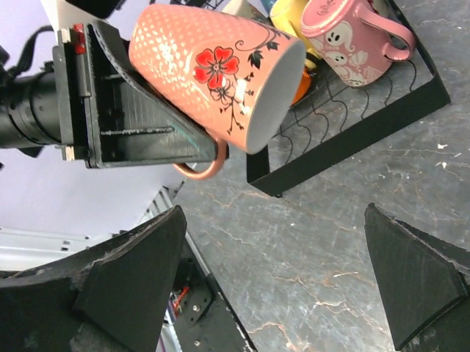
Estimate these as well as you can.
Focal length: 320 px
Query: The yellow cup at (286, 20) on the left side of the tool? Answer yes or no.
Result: no
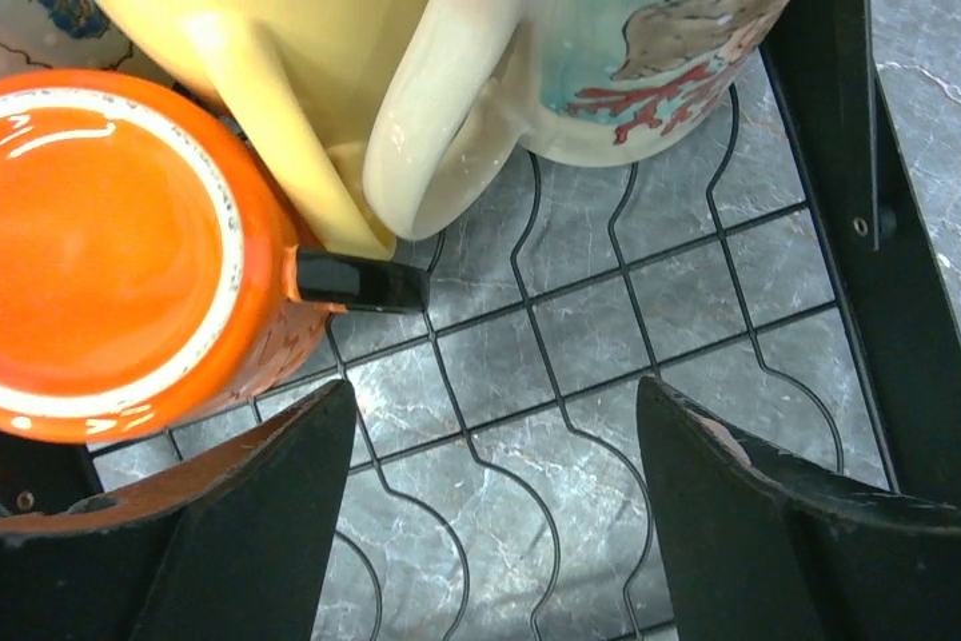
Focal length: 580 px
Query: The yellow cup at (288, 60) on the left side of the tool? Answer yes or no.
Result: yes
